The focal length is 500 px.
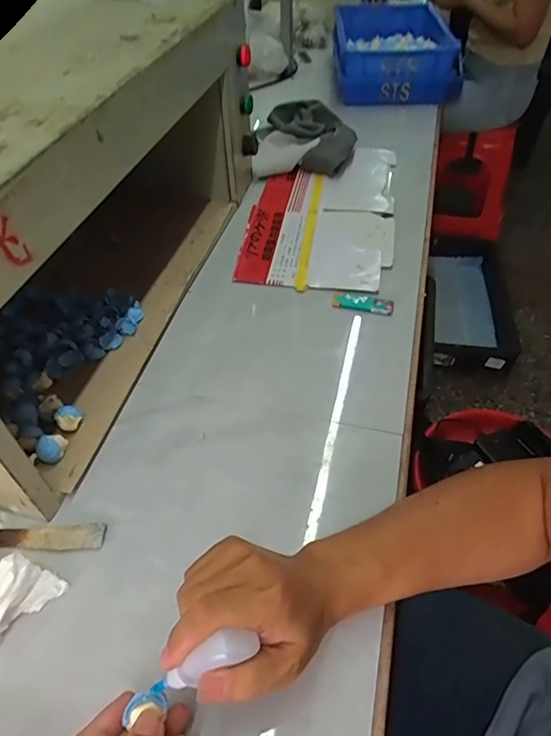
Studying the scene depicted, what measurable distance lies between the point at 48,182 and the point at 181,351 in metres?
0.26

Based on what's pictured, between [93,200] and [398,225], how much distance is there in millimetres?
473

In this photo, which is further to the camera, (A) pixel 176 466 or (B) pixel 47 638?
(A) pixel 176 466

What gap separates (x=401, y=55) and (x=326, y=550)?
98.1 centimetres

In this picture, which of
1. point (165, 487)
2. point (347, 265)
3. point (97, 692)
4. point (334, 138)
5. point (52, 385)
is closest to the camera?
point (97, 692)

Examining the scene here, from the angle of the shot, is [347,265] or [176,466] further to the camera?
[347,265]

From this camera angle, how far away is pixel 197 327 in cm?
62.5

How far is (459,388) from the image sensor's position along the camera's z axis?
56.63 inches

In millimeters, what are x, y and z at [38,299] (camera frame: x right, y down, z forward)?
(-307, -89, 641)

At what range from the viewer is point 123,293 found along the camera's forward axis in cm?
64.2

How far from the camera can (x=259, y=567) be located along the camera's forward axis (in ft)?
1.09

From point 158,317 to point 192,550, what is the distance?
298 millimetres

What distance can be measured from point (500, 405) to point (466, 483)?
3.581 feet

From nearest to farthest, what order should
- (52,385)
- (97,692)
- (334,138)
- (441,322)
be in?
(97,692) → (52,385) → (334,138) → (441,322)

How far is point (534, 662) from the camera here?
1.695ft

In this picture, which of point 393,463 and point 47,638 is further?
point 393,463

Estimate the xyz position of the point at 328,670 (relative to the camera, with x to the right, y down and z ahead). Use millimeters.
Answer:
(41, 232, 383)

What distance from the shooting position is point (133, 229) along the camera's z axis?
750 millimetres

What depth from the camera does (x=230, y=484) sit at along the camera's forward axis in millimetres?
500

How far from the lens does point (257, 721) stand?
1.192 feet

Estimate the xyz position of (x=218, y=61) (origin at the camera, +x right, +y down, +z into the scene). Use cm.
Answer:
(-7.4, -39.8, 64.3)

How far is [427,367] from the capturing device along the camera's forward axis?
3.248 feet

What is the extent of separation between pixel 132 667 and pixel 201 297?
423 mm
